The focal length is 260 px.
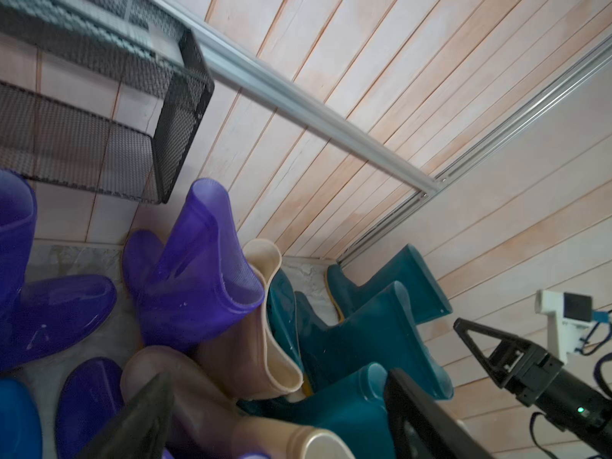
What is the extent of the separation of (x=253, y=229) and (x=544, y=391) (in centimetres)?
52.3

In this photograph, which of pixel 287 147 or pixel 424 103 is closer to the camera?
pixel 287 147

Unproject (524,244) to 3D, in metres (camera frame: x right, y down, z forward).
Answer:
(0.505, 0.035, 0.659)

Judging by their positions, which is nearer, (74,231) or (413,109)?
(74,231)

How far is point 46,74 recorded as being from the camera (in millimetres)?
251

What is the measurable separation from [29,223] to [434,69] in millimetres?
583

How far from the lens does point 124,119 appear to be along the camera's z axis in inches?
12.50

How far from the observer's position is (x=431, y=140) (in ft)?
2.064

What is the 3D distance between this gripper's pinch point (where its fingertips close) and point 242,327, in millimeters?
203

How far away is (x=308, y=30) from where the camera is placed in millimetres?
343

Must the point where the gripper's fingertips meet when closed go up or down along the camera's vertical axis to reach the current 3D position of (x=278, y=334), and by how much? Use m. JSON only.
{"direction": "down", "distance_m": 0.064}

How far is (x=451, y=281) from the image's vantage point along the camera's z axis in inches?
29.36

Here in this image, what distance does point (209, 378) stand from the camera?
0.342 meters

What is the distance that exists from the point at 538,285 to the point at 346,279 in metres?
0.428

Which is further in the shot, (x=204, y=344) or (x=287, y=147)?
(x=287, y=147)

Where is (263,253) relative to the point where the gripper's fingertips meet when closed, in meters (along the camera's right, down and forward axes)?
(-0.042, -0.025, 0.210)

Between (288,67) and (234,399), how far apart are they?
43.6 cm

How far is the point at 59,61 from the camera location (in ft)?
0.820

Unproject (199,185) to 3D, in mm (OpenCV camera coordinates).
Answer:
(-123, -47, 282)

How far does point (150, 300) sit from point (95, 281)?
4.20 inches

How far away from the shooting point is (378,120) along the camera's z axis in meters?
0.519

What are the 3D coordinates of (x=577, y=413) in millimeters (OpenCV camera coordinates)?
(306, 196, 323)

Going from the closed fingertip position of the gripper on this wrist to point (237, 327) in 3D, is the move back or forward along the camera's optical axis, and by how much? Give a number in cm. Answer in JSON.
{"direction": "forward", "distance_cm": 19.6}

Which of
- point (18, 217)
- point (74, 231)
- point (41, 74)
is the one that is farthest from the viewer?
point (74, 231)

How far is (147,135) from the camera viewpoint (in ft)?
0.988

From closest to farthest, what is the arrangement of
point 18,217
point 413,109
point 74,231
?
1. point 18,217
2. point 74,231
3. point 413,109

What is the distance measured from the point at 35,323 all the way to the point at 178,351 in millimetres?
169
